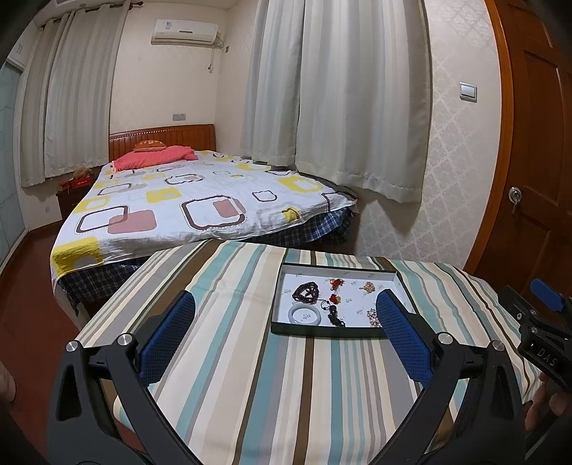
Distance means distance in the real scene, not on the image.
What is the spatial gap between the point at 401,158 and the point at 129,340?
3.495 ft

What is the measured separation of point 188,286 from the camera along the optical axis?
49.4cm

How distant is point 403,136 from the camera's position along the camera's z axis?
2.708ft

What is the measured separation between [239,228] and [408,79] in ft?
3.27

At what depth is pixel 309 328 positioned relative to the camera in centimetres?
38.6

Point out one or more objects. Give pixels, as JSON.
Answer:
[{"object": "white bangle", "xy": [304, 313]}, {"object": "bead bracelet", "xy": [304, 292]}]

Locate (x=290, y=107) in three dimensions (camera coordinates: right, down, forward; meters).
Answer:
(0.030, -0.851, 1.352)

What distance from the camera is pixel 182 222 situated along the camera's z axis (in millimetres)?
759

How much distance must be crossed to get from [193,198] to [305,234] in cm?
56.9

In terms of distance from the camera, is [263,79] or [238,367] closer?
[238,367]

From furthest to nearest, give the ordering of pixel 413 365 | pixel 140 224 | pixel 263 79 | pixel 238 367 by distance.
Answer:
pixel 263 79, pixel 140 224, pixel 238 367, pixel 413 365

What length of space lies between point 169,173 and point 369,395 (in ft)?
5.49

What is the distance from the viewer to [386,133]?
3.000 feet

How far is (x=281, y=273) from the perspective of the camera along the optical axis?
56.7 cm

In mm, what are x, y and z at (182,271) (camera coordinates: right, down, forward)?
(-285, 111, 551)

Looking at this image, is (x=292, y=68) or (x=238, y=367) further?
(x=292, y=68)

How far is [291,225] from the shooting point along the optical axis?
100.0 cm

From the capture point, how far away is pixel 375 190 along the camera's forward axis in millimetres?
1094
